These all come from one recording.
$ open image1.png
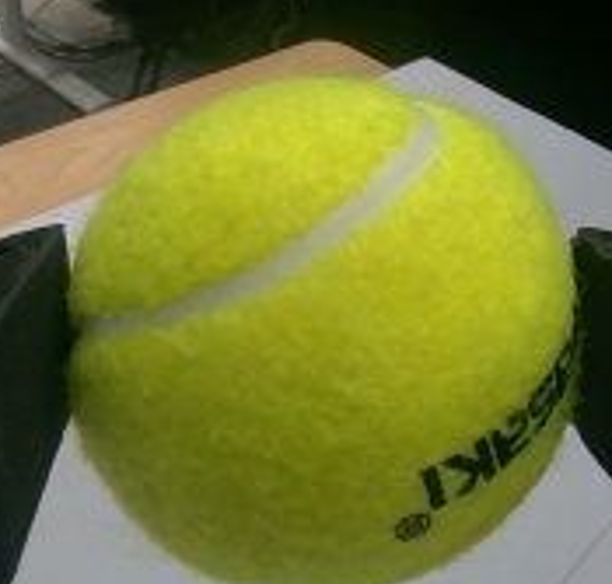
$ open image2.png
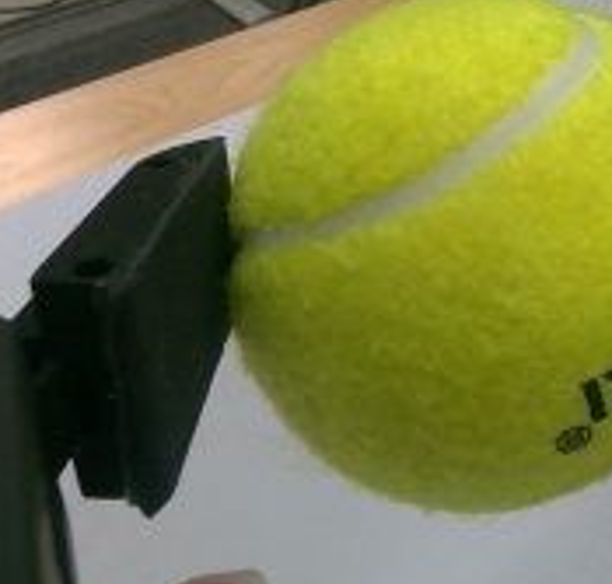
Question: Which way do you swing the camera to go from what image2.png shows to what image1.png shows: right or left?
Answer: right

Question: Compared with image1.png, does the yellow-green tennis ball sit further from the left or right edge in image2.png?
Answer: left

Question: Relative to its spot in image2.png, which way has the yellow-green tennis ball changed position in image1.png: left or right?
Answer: left

